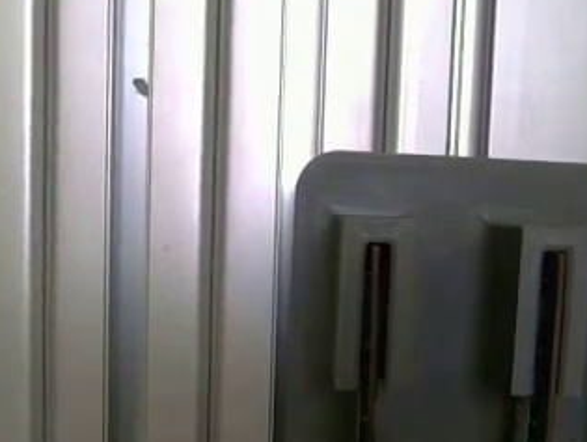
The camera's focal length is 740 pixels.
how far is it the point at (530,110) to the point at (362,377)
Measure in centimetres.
The distance is about 7.5 centimetres.
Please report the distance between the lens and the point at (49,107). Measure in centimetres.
About 17.4 centimetres from the camera.
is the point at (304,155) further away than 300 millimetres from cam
Nope.
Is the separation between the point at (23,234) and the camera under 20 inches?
Yep.
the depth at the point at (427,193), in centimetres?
About 16.6 centimetres.
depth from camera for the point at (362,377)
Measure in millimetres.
Roughly 158 millimetres.
